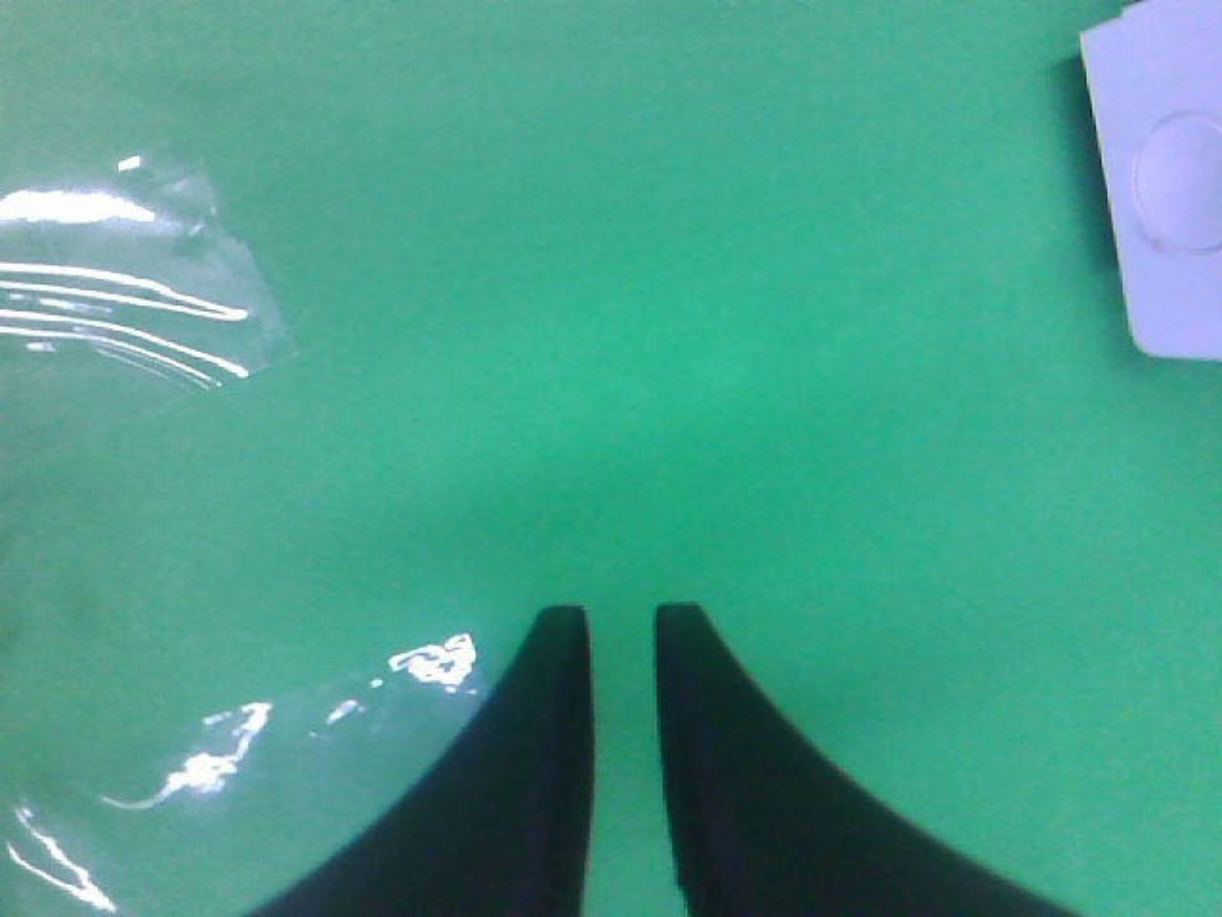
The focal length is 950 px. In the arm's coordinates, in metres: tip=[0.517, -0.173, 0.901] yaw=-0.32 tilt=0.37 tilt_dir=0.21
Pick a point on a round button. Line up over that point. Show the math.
Round button: at (1177, 176)
Where the gripper would land: (433, 452)
Offset right in the picture ≈ 0.182 m
Offset up in the picture ≈ 0.071 m
Picture right, in the arm's axes = (cos(yaw), sin(yaw)) = (cos(-0.32), sin(-0.32)) = (0.949, -0.315)
Picture up, in the arm's axes = (-sin(yaw), cos(yaw)) = (0.315, 0.949)
Move = offset right × picture right + offset up × picture up = 0.182 × (0.949, -0.315) + 0.071 × (0.315, 0.949) = (0.195, 0.010) m
Target = tip + move = (0.517, -0.173) + (0.195, 0.010) = (0.712, -0.163) m
Length of the move = √(0.195² + 0.010²) = 0.195 m
Lined up before moving (within 0.02 m)? 0.195 ≥ 0.02, so no
